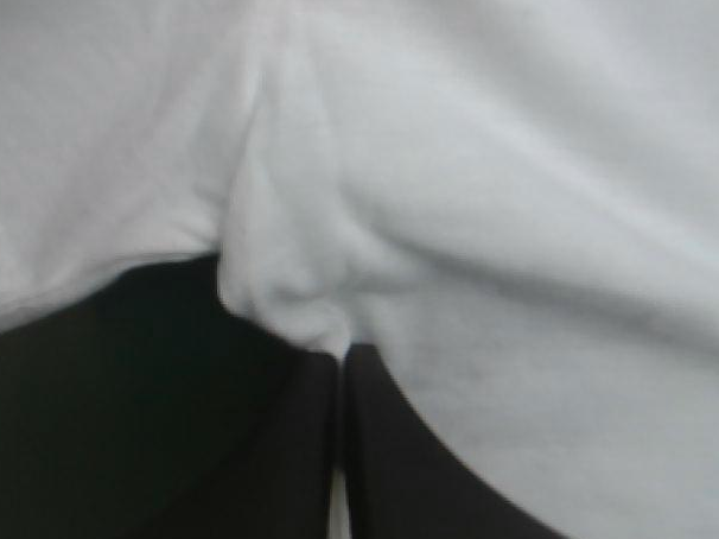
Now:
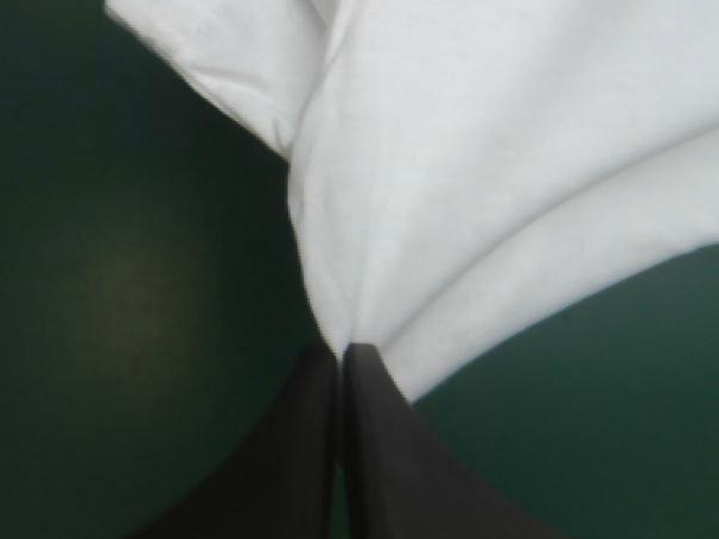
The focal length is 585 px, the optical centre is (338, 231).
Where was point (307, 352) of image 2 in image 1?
on the gripper
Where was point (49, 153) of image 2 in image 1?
out of view
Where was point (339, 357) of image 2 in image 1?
on the gripper
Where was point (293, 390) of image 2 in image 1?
on the gripper
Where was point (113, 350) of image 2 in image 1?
out of view
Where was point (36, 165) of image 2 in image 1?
out of view
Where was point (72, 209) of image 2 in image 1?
out of view
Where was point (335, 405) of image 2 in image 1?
on the gripper
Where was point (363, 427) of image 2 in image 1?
on the gripper
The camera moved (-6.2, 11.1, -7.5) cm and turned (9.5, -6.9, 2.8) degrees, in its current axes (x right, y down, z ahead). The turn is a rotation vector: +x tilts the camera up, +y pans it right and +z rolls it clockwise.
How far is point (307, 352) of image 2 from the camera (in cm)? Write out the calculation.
Match in image 1: it moves with the camera, so can't triangulate
Depth by eye ≈ 11.1 cm
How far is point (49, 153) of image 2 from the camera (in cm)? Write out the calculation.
Match in image 1: out of view, so can't triangulate
Depth by eye ≈ 21.3 cm
